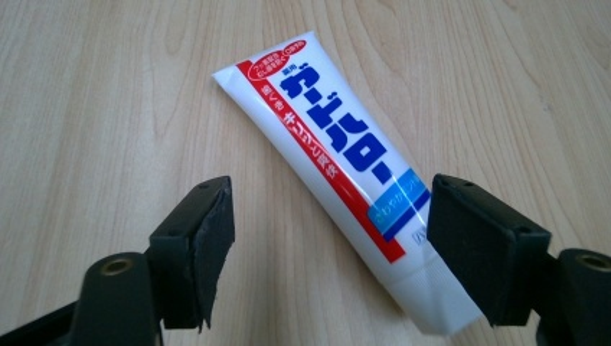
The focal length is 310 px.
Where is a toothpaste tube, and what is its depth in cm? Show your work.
Pixel: (339, 173)
Endpoints: (261, 53), (477, 318)
Size in pixels = √((477 - 261)² + (318 - 53)²) = 342 px
Actual size ≈ 14.5 cm
Distance = focal length × actual size / size in pixels = 310 × 14.5 / 342 = 13.1 cm
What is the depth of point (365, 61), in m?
0.185
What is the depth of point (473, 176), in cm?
17.4
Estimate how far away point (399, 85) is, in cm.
18.4
